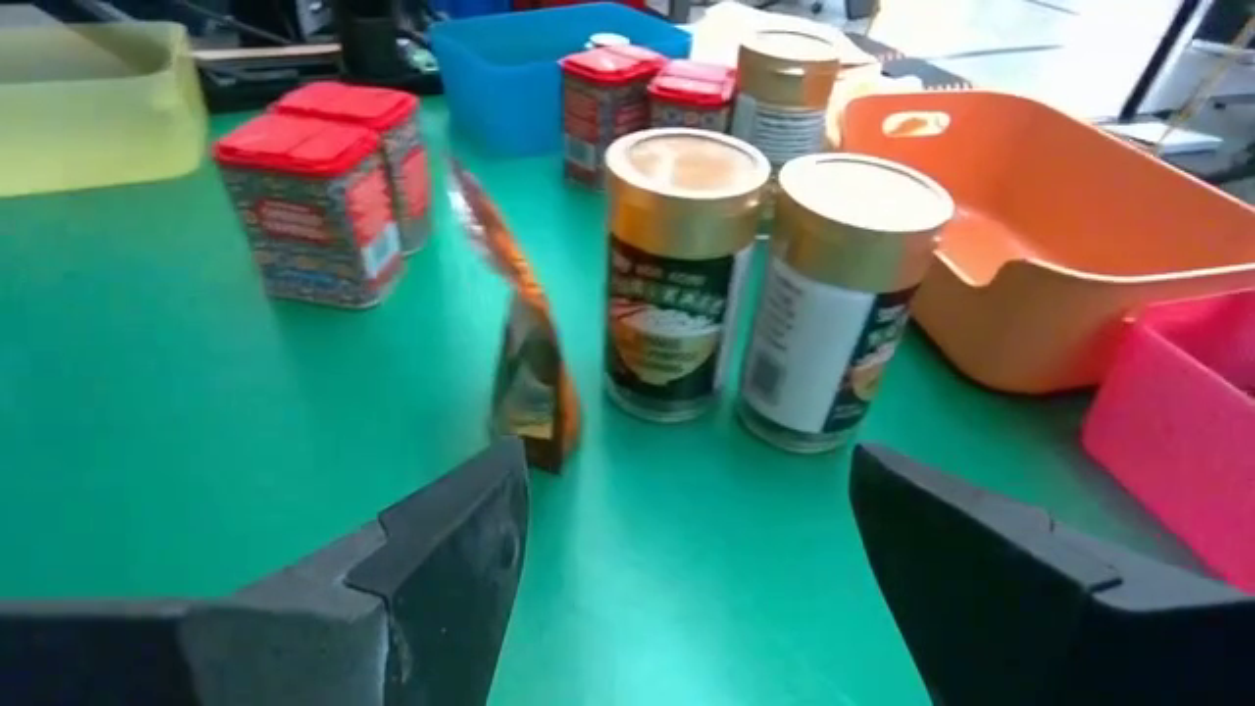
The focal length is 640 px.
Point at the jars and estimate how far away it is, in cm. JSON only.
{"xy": [683, 275], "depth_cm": 22.5}
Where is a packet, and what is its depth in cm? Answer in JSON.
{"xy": [522, 363], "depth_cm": 22.4}
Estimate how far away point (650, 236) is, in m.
0.219
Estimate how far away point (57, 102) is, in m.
0.371
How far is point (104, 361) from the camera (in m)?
0.295
